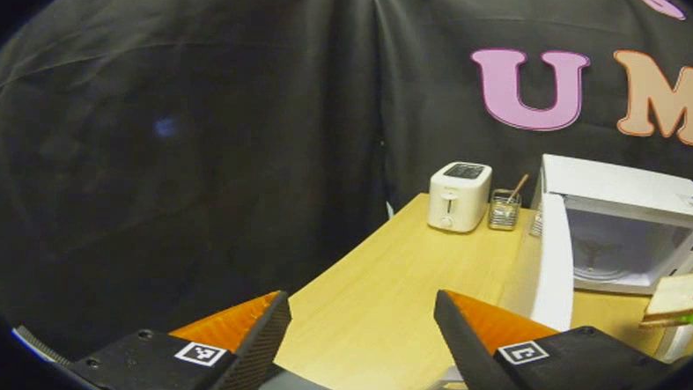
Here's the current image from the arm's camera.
Depth estimate for the surface at (321,3), please. Use inches. Format: JSON
=> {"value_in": 23.1}
Depth estimate for the surface at (187,86), please. Use inches. Format: JSON
=> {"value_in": 16.7}
Depth estimate for the surface at (376,39), please. Use inches. Format: JSON
=> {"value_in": 30.3}
Depth estimate for the surface at (512,261), please. Use inches. Format: JSON
=> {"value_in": 20.9}
